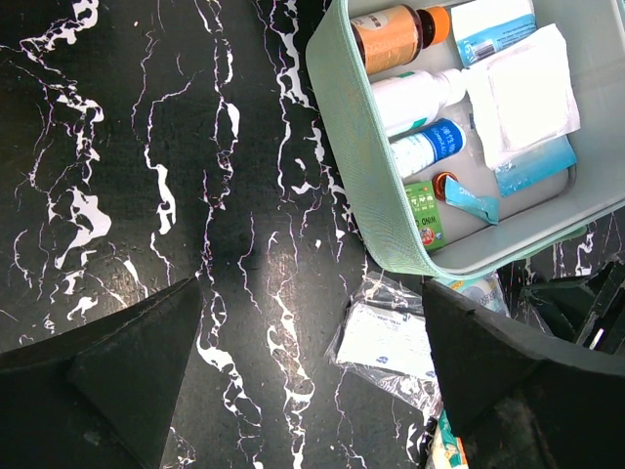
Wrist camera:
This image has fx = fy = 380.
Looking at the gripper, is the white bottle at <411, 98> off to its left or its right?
right
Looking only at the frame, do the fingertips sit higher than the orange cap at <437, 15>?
no
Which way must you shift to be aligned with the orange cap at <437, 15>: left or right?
right
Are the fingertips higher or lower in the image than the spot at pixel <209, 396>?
higher
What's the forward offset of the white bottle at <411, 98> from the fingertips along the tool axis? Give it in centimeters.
19.0
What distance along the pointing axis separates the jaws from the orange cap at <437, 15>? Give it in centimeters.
25.3
